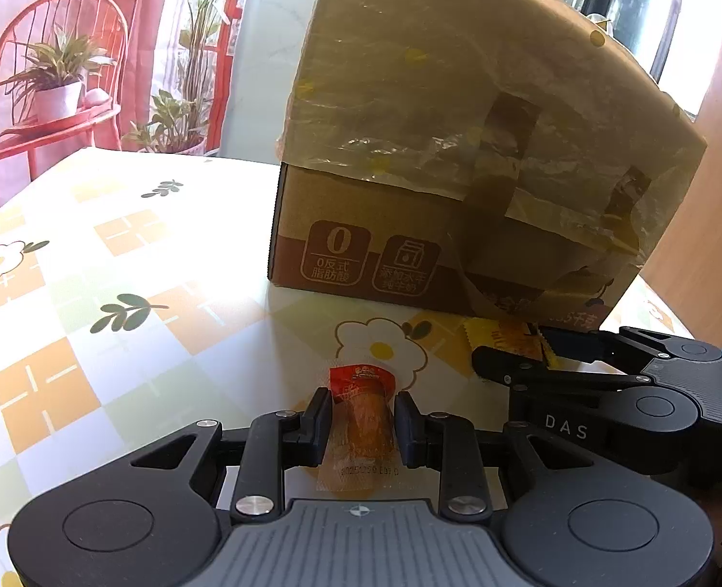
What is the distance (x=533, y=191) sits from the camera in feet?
0.523

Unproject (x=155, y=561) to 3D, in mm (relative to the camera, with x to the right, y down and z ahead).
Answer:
(-33, 41, 38)

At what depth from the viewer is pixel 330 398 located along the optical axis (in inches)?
4.94

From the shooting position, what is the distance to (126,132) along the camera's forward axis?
69.6cm

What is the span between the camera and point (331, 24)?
0.350 ft

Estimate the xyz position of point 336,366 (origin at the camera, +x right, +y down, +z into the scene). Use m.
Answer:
(-0.011, 0.031, 0.155)

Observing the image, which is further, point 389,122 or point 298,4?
point 298,4

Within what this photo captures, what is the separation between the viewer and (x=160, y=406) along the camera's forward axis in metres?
0.115

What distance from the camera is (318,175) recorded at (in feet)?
0.485

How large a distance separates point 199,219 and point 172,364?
0.123 meters

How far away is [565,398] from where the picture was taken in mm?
113

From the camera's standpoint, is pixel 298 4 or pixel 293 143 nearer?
pixel 293 143

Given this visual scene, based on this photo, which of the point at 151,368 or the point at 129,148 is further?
the point at 129,148

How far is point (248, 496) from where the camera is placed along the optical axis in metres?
0.060

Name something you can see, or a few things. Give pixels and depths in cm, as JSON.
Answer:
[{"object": "yellow snack packet", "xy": [493, 333], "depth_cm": 20.1}, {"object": "flowered tablecloth", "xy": [127, 278], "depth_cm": 16.2}, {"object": "cardboard box", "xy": [464, 181], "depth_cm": 15.4}]

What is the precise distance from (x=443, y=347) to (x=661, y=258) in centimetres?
61.7

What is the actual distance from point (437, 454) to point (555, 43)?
0.531 feet

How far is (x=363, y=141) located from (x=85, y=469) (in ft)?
0.531
